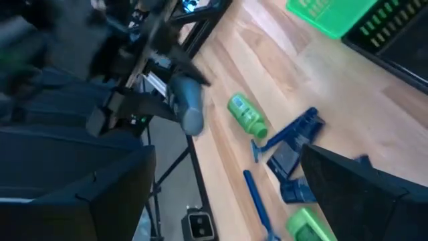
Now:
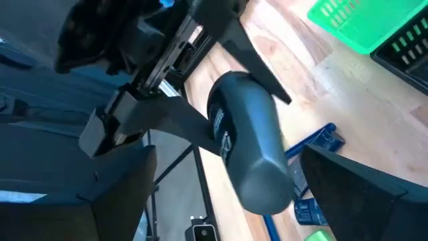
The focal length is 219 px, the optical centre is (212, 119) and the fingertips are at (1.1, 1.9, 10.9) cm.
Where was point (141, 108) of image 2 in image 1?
[126, 100]
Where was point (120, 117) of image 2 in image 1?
[113, 107]
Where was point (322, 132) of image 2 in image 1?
[304, 116]
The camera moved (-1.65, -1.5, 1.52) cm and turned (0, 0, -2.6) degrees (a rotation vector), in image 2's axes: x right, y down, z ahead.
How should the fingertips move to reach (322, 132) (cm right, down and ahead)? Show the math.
In image 1: (304, 116)
Lens distortion: small
Corrected for the turn = (304, 116) rotated by (0, 0, 2.6) degrees = (304, 120)
Disparity in x = 304 - 322 = -18 px
Pixels from centre = 304 - 212 = 92 px
Depth = (focal length * move right - pixels from centre * move ahead) / disparity = (219 * (-1.65) - 92 * 1.52) / (-18) = (-361.35 - 139.84) / (-18) = -501.19 / (-18) = 27.8 cm
Right of the camera = (x - centre x) * depth / focal length = (322 - 212) * 27.8 / 219 = 14.0 cm
Down from the camera = (y - centre y) * depth / focal length = (132 - 119) * 27.8 / 219 = 1.7 cm
Offset = (right, down, depth) - fingertips = (14.0, 1.7, 27.8) - (1.1, 1.9, 10.9) = (12.9, -0.2, 16.9) cm
Between the fingers? no
